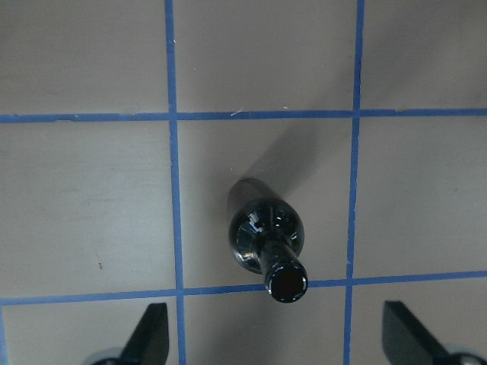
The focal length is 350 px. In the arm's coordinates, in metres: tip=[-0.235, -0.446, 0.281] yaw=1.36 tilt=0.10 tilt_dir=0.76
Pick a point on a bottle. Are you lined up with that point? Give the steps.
Bottle: at (266, 233)
Going straight down, the gripper lands at: (246, 223)
Offset right in the image ≈ 0.017 m
Offset up in the image ≈ -0.007 m
Image right, in the arm's axes = (cos(yaw), sin(yaw)) = (cos(1.36), sin(1.36)) = (0.209, 0.978)
Image up, in the arm's axes = (-sin(yaw), cos(yaw)) = (-0.978, 0.209)
Move = offset right * image right + offset up * image up = 0.017 * (0.209, 0.978) + (-0.007) * (-0.978, 0.209) = (0.010, 0.015) m
New position = tip + move = (-0.235, -0.446) + (0.010, 0.015) = (-0.225, -0.431) m
Length of the move = sqrt(0.010^2 + 0.015^2) = 0.018 m
Lined up (within 0.02 m)? 0.018 < 0.02, so yes
